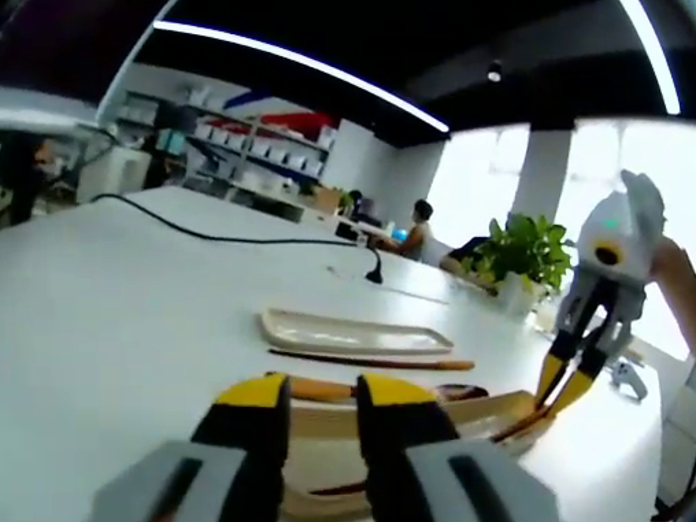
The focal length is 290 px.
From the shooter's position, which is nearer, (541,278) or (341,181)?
(541,278)

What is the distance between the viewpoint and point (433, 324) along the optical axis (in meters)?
0.419

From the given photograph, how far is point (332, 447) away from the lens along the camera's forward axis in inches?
4.84

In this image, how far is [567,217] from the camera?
6.787 ft

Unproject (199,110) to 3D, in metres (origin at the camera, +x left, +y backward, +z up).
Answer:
(2.454, -3.833, 2.523)

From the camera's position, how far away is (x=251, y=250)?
448 mm

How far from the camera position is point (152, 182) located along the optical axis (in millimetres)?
2990

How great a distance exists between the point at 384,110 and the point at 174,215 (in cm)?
486.7

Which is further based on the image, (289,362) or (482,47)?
(482,47)

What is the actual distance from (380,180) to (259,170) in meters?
2.224

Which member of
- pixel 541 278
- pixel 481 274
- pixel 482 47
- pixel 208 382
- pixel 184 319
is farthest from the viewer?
pixel 482 47

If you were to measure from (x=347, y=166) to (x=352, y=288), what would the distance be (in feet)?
15.821

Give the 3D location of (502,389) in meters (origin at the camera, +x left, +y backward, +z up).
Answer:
(-0.169, -0.256, -0.140)

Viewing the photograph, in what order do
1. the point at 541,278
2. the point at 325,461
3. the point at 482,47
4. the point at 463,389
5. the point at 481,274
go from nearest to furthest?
the point at 325,461 < the point at 463,389 < the point at 541,278 < the point at 481,274 < the point at 482,47

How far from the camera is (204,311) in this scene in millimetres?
205

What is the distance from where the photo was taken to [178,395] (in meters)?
0.114

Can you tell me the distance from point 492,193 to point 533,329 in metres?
2.766

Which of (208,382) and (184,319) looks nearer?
(208,382)

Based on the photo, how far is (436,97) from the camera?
3.340m

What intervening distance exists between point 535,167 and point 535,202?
398mm

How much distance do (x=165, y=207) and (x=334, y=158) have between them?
15.391 feet

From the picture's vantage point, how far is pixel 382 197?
5.236m

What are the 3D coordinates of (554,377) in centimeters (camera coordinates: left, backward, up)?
(-17.0, -17.4, -9.6)
